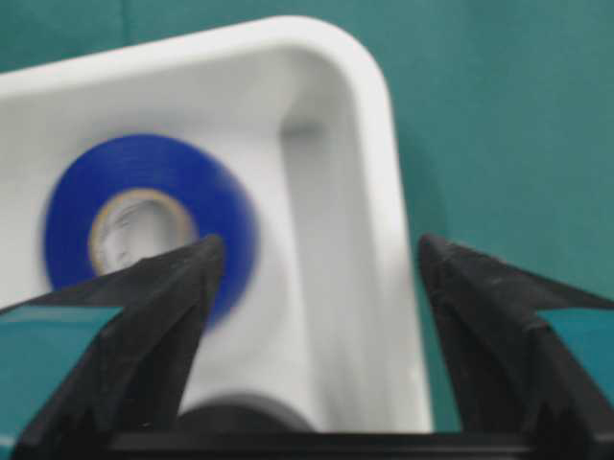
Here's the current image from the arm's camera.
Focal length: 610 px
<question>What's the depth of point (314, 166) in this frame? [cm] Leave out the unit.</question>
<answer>22</answer>
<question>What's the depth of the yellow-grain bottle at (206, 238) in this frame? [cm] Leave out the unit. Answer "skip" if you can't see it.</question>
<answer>skip</answer>
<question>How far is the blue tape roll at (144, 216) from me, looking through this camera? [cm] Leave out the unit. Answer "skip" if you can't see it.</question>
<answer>23</answer>
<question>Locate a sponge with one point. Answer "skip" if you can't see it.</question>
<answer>skip</answer>
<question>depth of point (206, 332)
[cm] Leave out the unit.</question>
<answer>22</answer>
